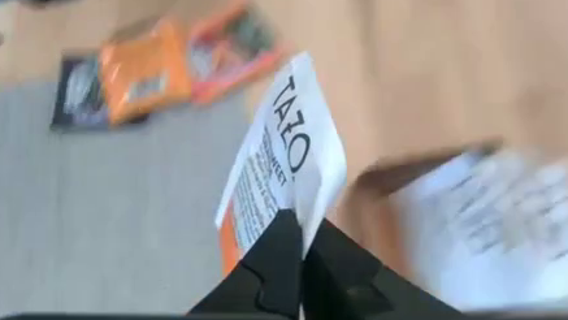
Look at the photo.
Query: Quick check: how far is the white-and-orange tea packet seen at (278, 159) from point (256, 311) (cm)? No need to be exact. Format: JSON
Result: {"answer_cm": 6}
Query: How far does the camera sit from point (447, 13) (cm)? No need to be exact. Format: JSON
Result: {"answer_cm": 31}
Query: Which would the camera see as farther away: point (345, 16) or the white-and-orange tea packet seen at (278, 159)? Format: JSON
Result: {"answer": "point (345, 16)"}
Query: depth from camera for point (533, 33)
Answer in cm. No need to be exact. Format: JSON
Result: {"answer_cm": 30}
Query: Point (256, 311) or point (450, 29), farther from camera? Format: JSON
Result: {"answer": "point (450, 29)"}
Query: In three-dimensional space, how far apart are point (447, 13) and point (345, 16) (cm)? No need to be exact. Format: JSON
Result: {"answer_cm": 7}
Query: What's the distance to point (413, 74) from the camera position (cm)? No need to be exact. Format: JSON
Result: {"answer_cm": 29}
